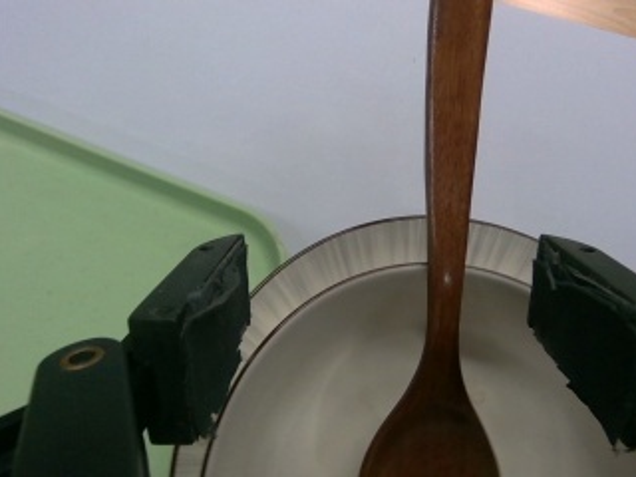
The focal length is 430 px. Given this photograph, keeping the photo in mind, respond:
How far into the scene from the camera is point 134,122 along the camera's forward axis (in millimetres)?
250

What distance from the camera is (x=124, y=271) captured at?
0.659 ft

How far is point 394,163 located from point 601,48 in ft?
0.593

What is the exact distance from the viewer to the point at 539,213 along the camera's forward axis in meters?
0.216

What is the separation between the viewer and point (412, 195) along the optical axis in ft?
0.732

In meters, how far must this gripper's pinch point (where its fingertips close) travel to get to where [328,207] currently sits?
0.111

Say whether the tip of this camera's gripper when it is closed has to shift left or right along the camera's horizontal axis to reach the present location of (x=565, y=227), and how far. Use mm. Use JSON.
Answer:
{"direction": "right", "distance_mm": 109}

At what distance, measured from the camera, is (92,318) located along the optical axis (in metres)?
0.191

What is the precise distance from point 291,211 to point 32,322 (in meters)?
0.120

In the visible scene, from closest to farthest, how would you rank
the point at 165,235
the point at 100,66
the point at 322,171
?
the point at 165,235 → the point at 322,171 → the point at 100,66

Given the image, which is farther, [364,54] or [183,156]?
[364,54]

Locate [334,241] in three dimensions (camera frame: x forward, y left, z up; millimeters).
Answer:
(174, -7, -1)

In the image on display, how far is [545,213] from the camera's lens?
216 mm

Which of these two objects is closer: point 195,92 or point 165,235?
point 165,235

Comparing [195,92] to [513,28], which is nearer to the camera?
[195,92]

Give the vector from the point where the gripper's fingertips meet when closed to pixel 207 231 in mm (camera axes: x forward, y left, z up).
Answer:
(99, 70, 10)

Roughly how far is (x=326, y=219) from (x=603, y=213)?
0.145m

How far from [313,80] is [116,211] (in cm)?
13.6

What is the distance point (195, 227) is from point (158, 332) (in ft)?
0.492

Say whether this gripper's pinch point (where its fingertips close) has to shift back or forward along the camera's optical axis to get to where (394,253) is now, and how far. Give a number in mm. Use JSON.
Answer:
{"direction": "forward", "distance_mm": 65}

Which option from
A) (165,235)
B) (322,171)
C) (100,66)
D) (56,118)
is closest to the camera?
(165,235)

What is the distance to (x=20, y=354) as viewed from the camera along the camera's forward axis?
184 millimetres

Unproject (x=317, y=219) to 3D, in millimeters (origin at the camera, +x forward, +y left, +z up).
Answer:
(217, 0, 9)

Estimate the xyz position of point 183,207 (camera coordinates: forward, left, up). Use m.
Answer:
(0.216, 0.065, 0.015)

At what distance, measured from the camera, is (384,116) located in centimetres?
25.1

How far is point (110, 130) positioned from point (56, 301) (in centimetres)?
10.2

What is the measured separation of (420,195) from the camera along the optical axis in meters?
0.223
